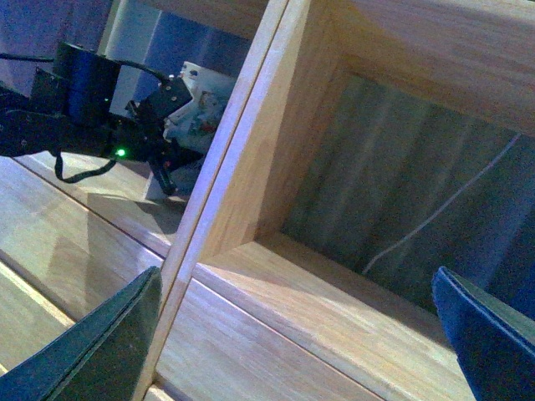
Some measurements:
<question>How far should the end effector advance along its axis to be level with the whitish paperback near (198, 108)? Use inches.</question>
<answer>15.1 inches along the approach axis.</answer>
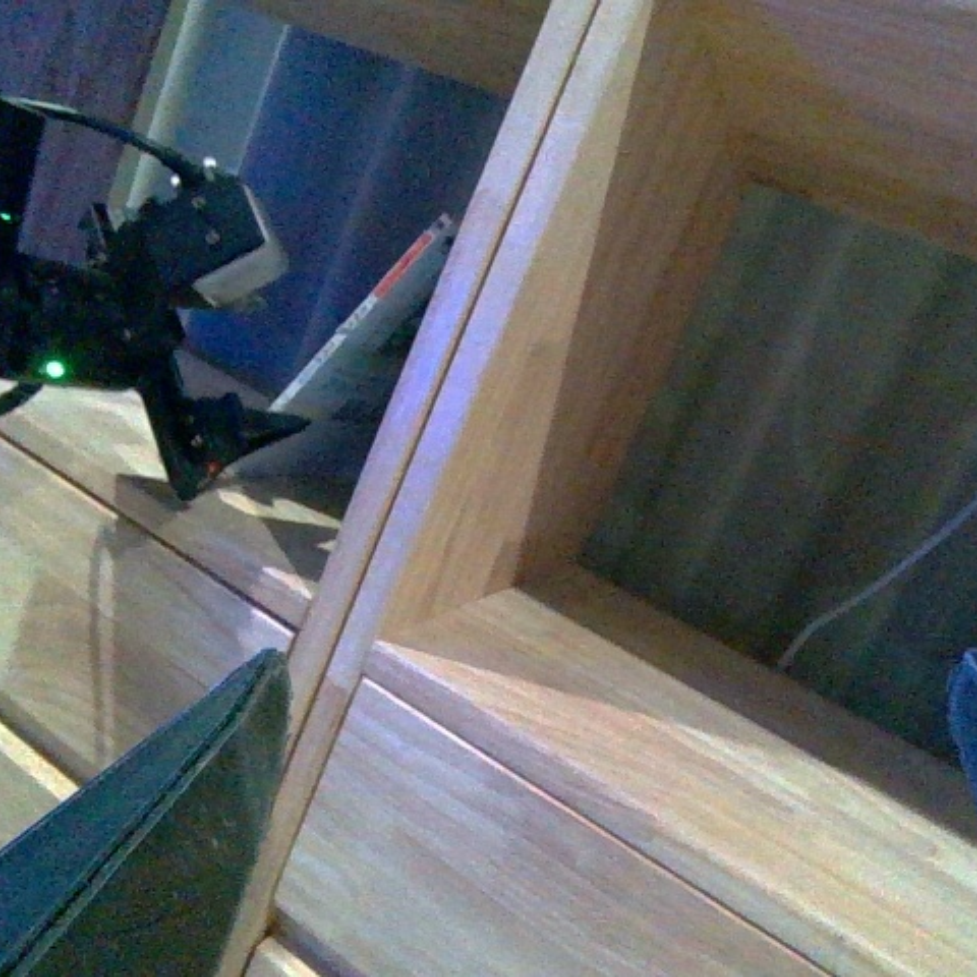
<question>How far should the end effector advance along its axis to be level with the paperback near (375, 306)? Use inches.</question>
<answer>14.1 inches along the approach axis.</answer>
